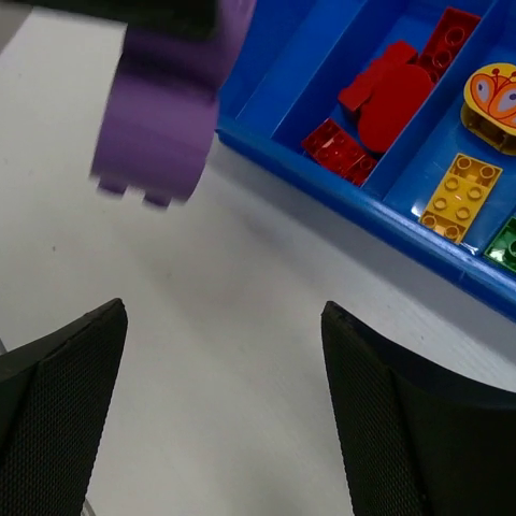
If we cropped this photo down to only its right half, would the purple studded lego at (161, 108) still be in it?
no
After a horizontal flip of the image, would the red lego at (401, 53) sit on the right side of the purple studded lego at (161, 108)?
no
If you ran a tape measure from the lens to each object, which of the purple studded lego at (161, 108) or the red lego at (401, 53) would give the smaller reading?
the purple studded lego
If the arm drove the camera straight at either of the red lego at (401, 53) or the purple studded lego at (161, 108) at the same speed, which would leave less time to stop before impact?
the purple studded lego
